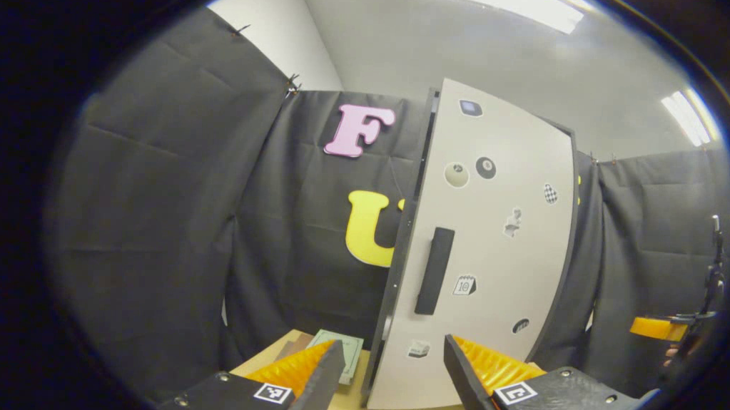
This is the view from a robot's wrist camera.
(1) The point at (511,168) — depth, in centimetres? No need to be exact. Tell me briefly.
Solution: From the viewpoint of this photo, the point at (511,168) is 37 cm away.
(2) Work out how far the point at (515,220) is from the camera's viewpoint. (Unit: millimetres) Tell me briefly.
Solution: From where the picture was taken, the point at (515,220) is about 353 mm away.
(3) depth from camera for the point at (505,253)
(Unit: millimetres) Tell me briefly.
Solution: The range from the camera to the point at (505,253) is 345 mm.
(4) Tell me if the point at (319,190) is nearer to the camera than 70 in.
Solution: yes
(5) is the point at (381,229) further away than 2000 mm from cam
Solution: no
